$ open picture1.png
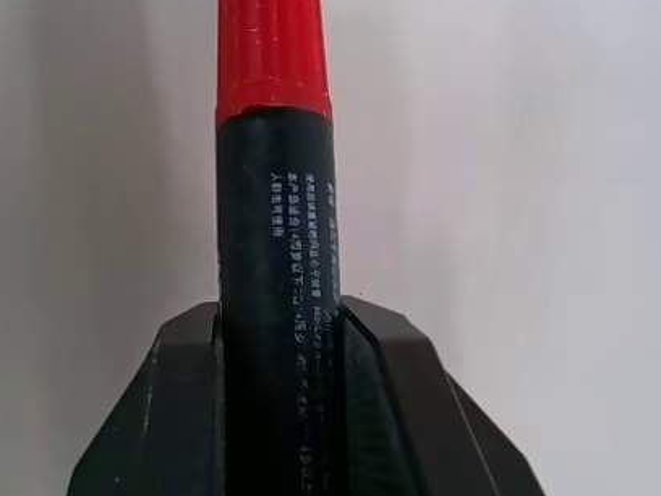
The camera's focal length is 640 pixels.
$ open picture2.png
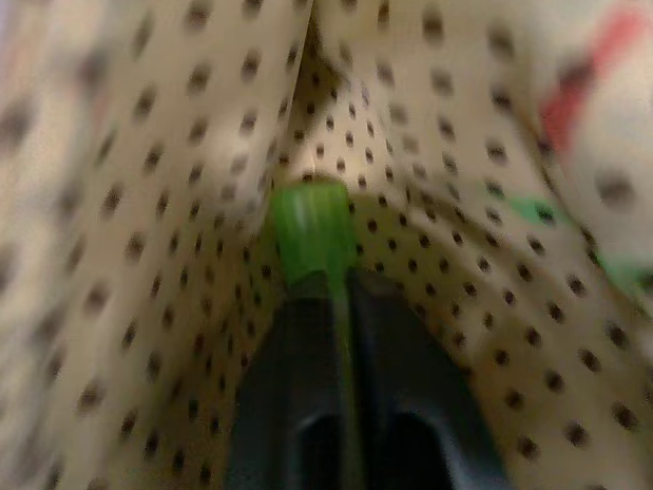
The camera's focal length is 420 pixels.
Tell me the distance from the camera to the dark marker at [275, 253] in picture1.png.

0.081 meters

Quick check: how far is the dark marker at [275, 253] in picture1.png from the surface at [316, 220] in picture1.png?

0.007 meters

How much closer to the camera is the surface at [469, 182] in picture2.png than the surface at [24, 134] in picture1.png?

0.029 meters

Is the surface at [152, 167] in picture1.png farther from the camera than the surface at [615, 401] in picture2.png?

Yes

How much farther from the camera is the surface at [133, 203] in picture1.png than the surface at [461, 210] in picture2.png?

0.022 meters

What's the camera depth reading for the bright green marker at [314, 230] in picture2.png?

0.103 meters

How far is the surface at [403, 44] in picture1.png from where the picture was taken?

0.155 meters

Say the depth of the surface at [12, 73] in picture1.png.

0.119 meters

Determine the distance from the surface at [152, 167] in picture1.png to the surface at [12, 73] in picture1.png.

0.033 meters

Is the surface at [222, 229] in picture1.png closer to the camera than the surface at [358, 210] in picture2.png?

Yes

